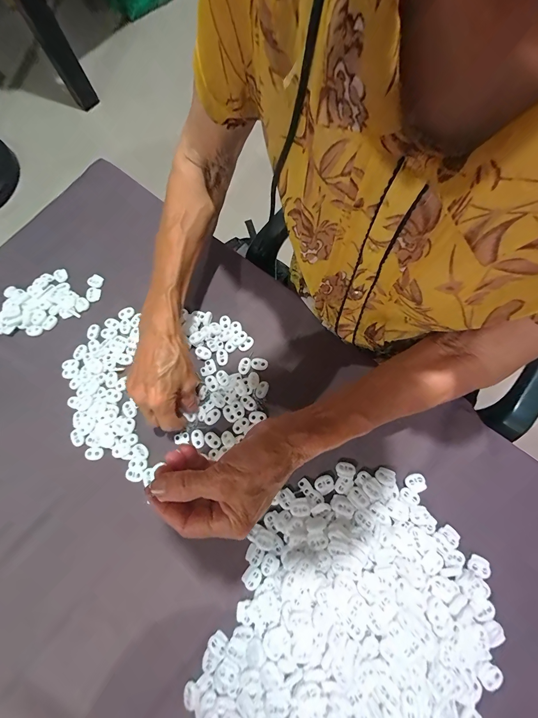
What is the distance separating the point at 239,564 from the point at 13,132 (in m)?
1.771

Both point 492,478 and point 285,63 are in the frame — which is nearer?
point 285,63

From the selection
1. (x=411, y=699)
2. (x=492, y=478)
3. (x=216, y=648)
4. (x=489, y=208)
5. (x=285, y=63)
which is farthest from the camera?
(x=492, y=478)

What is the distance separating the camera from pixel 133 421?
1.225ft

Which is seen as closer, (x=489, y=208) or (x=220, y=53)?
(x=489, y=208)

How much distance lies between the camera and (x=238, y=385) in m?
0.373

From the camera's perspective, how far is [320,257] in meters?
0.309

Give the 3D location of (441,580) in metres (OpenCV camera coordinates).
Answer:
(0.177, 0.227, 0.301)

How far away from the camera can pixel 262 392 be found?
14.63 inches

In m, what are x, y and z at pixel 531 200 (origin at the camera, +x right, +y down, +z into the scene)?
(0.125, -0.075, 0.140)

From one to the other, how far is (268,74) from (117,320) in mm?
329

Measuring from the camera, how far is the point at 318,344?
40.2cm

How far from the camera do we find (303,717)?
0.266m

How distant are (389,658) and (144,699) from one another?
247mm

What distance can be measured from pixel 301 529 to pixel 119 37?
1.976m

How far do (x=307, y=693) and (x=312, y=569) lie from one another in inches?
3.87

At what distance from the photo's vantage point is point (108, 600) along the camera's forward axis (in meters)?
0.332

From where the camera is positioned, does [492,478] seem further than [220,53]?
Yes

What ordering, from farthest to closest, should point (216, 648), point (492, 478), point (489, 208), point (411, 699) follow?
1. point (492, 478)
2. point (216, 648)
3. point (411, 699)
4. point (489, 208)

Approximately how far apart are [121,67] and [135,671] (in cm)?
192.8

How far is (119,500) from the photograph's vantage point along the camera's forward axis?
37.9 centimetres

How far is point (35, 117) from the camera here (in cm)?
121.7

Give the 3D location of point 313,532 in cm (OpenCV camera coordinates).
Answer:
(4.8, 18.6, 31.6)
